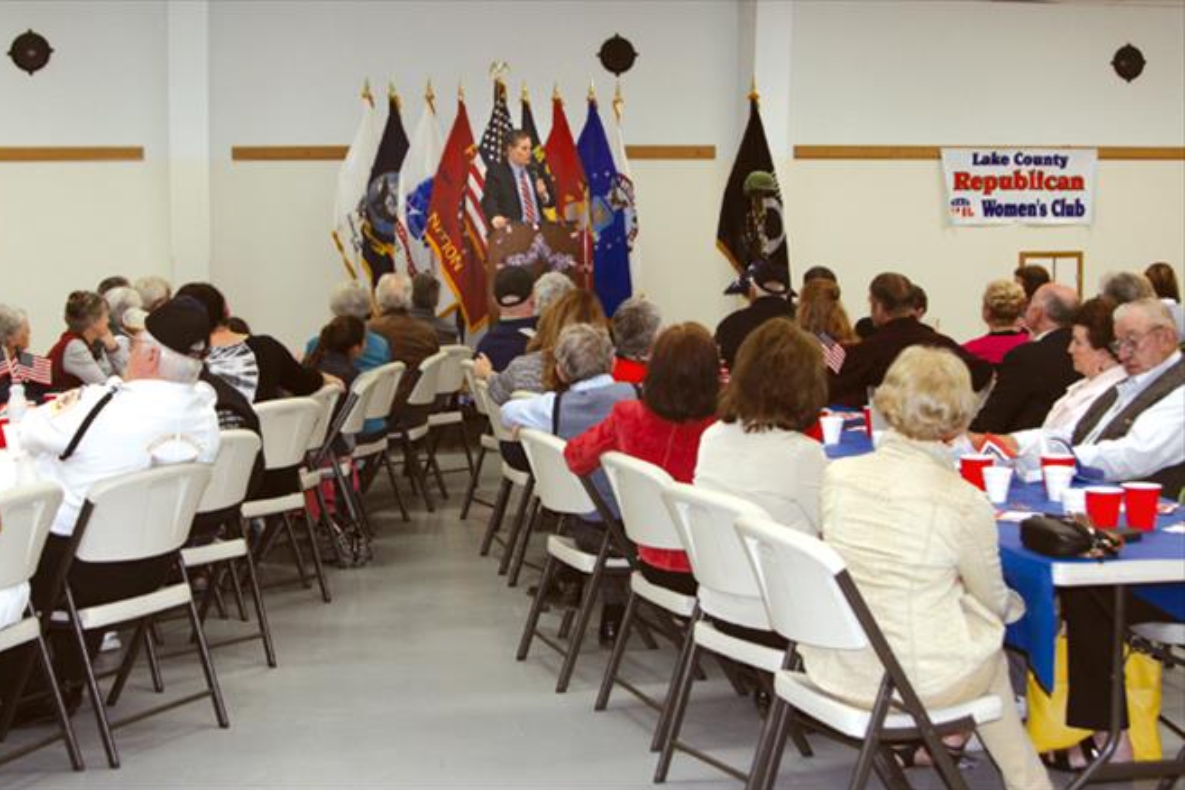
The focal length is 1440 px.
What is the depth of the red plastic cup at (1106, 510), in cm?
319.8
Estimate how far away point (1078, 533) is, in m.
2.980
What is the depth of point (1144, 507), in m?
3.186
